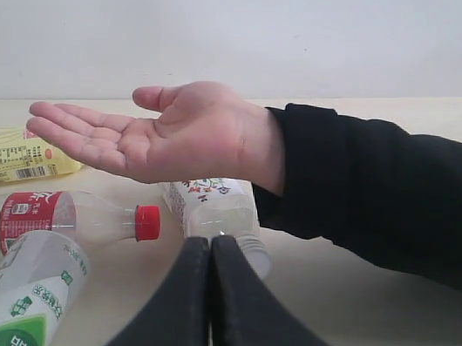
Question: When passing the palm over to the bottle near (9, 154), does the object travel rightward in the photo?
Answer: no

Question: Counting the bottle near (9, 154) and the palm, how many lie further right in the image than the palm: one or none?
Answer: none

